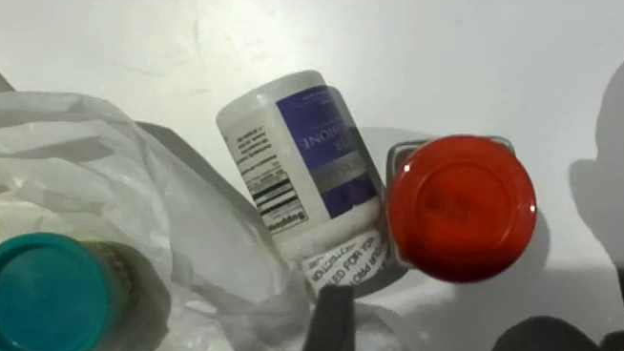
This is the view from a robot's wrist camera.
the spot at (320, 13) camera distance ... 30.9 centimeters
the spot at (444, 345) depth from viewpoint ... 30.9 centimeters
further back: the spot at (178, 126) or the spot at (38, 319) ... the spot at (178, 126)
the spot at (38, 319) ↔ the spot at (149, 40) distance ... 12.4 centimeters
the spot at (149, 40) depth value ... 31.8 centimeters
